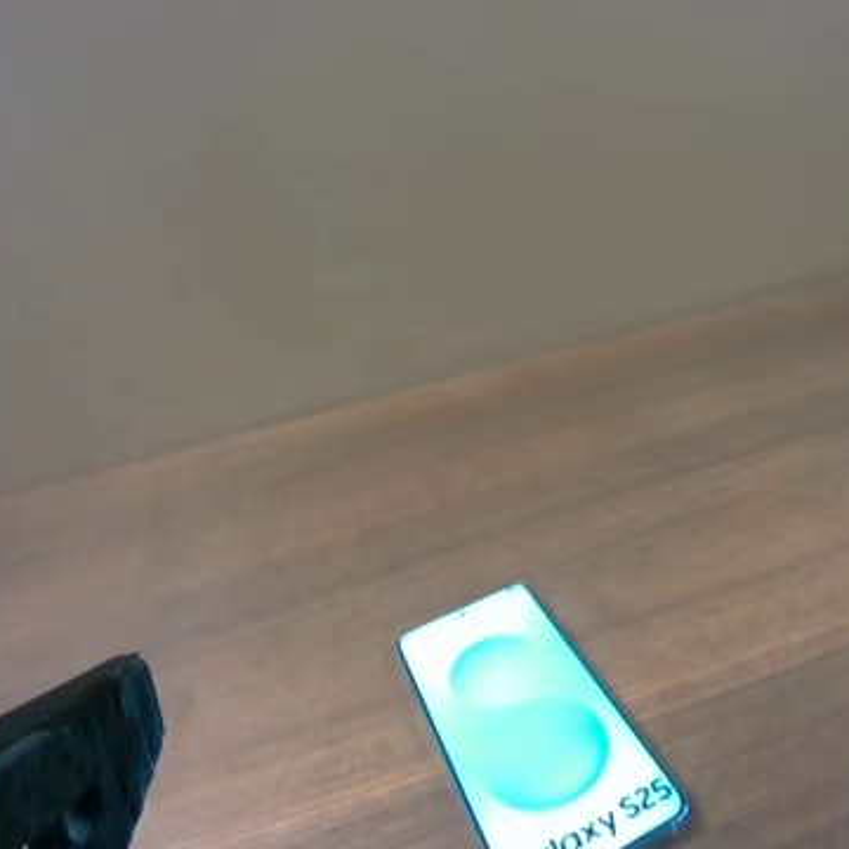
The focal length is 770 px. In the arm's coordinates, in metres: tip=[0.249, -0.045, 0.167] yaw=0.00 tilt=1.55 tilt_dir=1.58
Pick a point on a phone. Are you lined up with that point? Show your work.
Phone: at (564, 779)
Where the gripper would land if lowered straight down: below the picture
Offset right in the picture ≈ -0.020 m
Offset up in the picture ≈ 0.119 m
Picture right, in the arm's axes = (cos(yaw), sin(yaw)) = (cos(0.00), sin(0.00)) = (1.000, 0.000)
Picture up, in the arm's axes = (-sin(yaw), cos(yaw)) = (0.000, 1.000)
Move = offset right × picture right + offset up × picture up = -0.020 × (1.000, 0.000) + 0.119 × (0.000, 1.000) = (-0.020, 0.119) m
Target = tip + move = (0.249, -0.045) + (-0.020, 0.119) = (0.229, 0.074) m
Distance to move = √((-0.020)² + 0.119²) = 0.121 m
Lined up (within 0.02 m)? 0.121 ≥ 0.02, so no
